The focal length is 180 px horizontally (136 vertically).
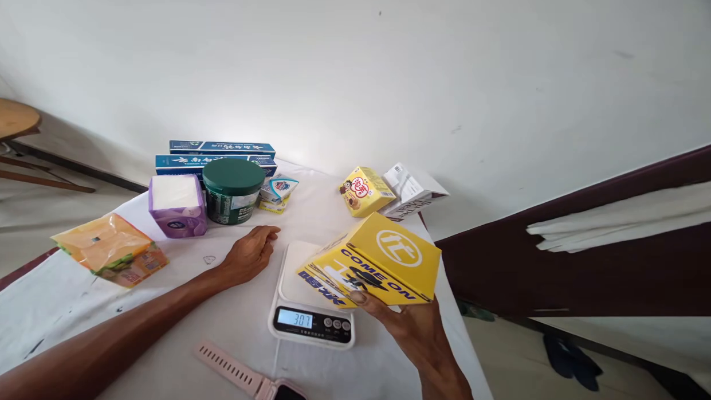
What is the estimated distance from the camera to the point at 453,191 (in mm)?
925

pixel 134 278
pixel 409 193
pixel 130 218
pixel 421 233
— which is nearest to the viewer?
pixel 134 278

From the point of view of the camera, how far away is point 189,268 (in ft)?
0.743

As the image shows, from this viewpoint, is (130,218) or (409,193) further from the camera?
(409,193)

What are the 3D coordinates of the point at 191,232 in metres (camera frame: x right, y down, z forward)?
(-0.284, 0.080, 0.251)

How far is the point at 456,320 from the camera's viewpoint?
1.512 feet

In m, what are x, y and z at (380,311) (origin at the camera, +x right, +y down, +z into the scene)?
(0.024, 0.161, 0.230)

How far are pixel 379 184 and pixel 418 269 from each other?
1.046ft

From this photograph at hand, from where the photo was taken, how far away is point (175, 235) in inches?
9.32

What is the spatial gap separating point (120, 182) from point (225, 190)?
119.0cm

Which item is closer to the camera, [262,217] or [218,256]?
[218,256]

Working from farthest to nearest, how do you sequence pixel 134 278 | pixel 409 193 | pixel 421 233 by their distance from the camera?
pixel 421 233 > pixel 409 193 > pixel 134 278

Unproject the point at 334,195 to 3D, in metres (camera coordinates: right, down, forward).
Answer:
(-0.062, -0.020, 0.570)

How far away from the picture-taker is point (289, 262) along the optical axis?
0.306 meters

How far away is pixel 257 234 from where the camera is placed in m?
0.286

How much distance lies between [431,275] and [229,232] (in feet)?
1.062

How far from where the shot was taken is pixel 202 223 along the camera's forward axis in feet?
0.809

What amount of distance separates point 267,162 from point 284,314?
0.366m

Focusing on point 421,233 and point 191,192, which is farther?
point 421,233

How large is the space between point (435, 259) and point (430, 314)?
0.080m

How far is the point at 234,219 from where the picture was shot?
30.9 cm

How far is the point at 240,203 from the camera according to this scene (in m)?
0.273

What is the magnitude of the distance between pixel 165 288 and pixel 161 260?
0.177 feet
